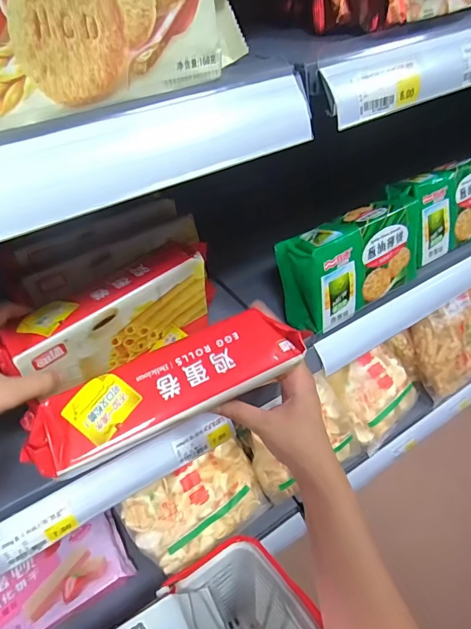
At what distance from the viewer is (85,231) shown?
1.565 ft

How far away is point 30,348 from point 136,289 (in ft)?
0.325

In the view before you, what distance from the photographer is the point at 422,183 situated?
1.650 feet

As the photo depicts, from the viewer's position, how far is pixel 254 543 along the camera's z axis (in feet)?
1.922

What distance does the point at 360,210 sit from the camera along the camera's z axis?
49.3cm

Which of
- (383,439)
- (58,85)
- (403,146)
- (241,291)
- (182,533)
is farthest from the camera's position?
(403,146)

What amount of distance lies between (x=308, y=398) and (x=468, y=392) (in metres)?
0.619

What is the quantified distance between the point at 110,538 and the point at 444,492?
820 millimetres

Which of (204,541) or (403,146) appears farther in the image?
(403,146)

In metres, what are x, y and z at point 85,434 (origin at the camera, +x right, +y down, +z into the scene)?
(-0.102, 0.082, 0.283)

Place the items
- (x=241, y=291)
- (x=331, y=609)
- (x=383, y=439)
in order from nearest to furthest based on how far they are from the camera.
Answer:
(x=331, y=609) < (x=241, y=291) < (x=383, y=439)

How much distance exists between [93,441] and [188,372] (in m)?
0.079

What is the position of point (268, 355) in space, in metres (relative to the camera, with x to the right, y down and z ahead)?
(0.025, 0.031, 0.317)

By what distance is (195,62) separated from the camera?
0.255 m

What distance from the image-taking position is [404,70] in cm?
31.0

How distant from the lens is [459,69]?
13.28 inches

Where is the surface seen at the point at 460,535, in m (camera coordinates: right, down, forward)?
(0.550, 0.538, 1.019)

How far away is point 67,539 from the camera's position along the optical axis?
24.92 inches

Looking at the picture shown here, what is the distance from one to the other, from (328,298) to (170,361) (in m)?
0.212

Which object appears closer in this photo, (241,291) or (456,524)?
(241,291)

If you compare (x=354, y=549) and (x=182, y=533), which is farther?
(x=182, y=533)

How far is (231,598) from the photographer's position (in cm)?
66.5

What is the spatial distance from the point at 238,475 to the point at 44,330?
1.511 feet
